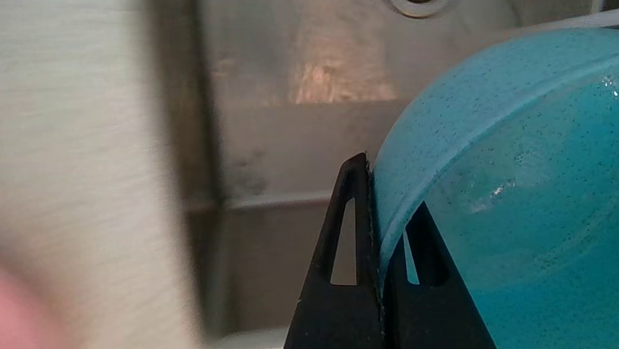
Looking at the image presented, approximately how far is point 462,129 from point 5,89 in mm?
210

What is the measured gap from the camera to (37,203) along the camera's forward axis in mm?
212

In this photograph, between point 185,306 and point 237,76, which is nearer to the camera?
point 185,306

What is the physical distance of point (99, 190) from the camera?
0.711 feet

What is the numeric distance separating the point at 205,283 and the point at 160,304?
6.5cm

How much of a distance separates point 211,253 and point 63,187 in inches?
6.32

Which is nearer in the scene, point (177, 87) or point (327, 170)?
point (177, 87)

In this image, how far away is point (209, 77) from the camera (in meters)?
0.421

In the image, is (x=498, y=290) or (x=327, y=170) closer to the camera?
(x=498, y=290)

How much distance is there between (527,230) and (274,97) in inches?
13.36

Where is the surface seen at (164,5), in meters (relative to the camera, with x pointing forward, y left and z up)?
(0.244, 0.087, 0.102)

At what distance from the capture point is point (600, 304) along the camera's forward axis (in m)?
0.131

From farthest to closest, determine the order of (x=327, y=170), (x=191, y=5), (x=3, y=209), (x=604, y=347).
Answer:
(x=327, y=170)
(x=191, y=5)
(x=3, y=209)
(x=604, y=347)

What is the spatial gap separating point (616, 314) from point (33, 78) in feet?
0.867

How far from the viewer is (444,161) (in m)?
0.079

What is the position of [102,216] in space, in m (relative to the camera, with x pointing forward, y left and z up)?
(0.222, 0.114, -0.024)

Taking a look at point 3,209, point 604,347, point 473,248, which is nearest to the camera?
point 604,347

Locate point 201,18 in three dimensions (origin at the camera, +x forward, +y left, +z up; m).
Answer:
(0.400, 0.107, 0.155)

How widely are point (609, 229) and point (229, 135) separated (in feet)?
1.232

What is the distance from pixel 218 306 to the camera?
0.317m

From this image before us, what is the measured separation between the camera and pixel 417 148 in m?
0.090

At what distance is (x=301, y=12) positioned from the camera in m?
0.428

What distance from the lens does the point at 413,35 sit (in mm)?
464
